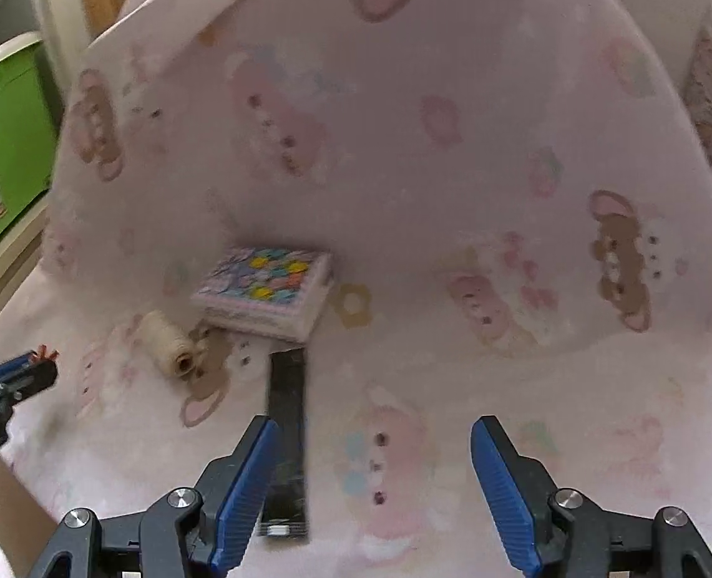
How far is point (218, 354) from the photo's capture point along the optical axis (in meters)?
0.219

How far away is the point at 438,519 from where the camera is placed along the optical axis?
0.455ft

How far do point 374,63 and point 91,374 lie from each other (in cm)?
26.2

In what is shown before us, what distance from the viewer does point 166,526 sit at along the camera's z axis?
0.061m

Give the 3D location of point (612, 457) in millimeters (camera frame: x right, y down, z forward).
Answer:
(123, 79, 141)

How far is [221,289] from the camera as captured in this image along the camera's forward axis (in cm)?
21.6

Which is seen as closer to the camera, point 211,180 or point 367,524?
point 367,524

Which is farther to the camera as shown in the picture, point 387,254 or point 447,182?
point 387,254

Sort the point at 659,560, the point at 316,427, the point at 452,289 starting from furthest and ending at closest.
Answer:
the point at 452,289 > the point at 316,427 > the point at 659,560

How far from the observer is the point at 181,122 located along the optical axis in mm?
206

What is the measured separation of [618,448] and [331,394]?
5.93 inches

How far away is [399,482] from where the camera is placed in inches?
6.03

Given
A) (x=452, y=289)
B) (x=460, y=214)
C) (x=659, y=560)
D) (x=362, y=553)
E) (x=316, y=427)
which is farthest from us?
(x=452, y=289)

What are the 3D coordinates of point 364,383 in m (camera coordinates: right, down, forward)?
(0.004, 0.049, 0.193)

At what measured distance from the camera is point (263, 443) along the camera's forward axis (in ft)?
0.316

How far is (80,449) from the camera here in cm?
17.9

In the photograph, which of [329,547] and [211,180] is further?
[211,180]

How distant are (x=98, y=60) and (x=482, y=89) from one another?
0.273 metres

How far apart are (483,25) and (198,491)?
0.194 meters

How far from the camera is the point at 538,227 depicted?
199mm

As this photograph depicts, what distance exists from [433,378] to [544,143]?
13.5 cm

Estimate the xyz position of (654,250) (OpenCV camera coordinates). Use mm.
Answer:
(184, -29, 185)

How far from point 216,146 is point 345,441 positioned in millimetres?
181
